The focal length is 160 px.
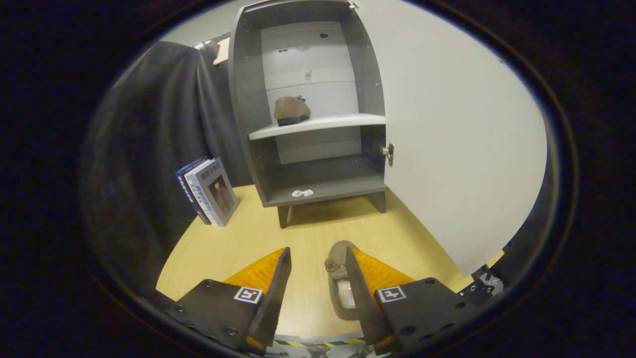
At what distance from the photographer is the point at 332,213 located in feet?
1.746

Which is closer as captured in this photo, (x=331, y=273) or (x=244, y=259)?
(x=331, y=273)

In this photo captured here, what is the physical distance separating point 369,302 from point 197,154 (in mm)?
971

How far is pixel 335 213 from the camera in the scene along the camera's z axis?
0.530 metres

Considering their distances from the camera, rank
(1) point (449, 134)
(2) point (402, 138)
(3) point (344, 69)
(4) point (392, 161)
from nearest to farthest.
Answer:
(1) point (449, 134) < (2) point (402, 138) < (4) point (392, 161) < (3) point (344, 69)

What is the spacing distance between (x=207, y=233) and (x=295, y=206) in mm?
366

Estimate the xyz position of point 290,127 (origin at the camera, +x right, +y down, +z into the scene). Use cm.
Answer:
(-6.7, -14.0, 31.9)

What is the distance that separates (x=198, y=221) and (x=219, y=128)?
21.79 inches

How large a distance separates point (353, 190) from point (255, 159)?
26.4 cm

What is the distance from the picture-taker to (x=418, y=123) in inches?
9.14

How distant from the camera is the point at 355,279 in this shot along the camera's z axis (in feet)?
0.314

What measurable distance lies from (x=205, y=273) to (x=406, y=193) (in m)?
0.593

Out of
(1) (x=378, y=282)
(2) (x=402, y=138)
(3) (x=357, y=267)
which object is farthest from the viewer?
(2) (x=402, y=138)

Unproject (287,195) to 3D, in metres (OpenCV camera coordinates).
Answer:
(-0.093, 0.030, 0.436)

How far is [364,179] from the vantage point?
18.82 inches

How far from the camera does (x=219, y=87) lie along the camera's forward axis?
22.89 inches

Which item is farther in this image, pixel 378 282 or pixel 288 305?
pixel 288 305

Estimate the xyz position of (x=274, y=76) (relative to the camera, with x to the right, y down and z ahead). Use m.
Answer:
(-0.182, -0.474, 0.463)

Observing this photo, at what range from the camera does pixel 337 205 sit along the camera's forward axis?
56.9 cm

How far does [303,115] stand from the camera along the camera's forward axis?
38.5cm

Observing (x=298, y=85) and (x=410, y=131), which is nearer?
(x=410, y=131)

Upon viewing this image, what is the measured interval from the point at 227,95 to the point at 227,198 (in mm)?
617

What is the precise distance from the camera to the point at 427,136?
0.726 feet
